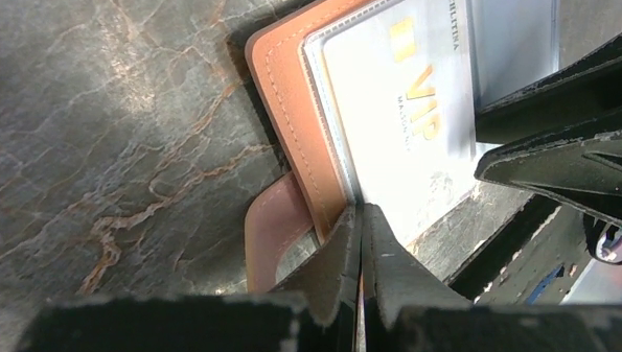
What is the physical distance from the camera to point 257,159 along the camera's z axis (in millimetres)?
123

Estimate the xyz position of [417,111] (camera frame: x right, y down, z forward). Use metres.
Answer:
(0.035, -0.021, 0.145)

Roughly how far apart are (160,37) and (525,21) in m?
0.144

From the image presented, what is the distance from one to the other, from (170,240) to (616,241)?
0.402 meters

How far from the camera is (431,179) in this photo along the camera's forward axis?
163 mm

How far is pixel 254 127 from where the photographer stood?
11.9 centimetres

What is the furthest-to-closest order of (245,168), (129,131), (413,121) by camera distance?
(413,121) → (245,168) → (129,131)

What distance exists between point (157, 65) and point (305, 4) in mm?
41

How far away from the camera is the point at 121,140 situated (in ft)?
0.327

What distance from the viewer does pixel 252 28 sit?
0.360 ft

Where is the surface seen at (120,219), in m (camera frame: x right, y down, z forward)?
(-0.041, 0.010, 0.105)

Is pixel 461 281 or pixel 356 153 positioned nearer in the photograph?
pixel 356 153

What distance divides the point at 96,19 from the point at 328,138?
0.063 m

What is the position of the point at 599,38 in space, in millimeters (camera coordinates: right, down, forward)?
(177, -85, 255)

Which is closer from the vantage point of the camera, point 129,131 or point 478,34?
point 129,131

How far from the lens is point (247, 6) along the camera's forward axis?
0.107m

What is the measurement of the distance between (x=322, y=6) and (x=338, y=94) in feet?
0.076

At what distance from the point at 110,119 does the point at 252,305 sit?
0.075 m

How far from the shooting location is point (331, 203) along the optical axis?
13.8 centimetres

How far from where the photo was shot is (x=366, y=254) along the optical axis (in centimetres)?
10.3

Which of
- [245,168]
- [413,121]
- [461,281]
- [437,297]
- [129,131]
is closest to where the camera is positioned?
[437,297]

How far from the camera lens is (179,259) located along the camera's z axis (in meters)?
0.118

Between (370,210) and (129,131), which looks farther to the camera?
(370,210)
